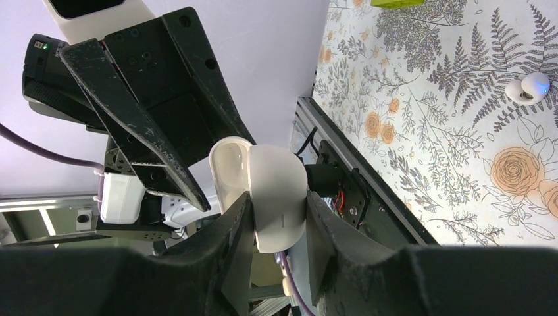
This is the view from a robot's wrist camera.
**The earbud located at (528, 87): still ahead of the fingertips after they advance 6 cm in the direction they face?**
Yes

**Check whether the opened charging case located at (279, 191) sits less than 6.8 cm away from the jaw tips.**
Yes

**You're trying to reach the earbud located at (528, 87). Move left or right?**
I'd say right.

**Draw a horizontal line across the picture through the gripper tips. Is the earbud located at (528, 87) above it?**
Yes.

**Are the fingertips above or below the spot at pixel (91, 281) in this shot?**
The fingertips appear above the spot at pixel (91, 281) in the shot.

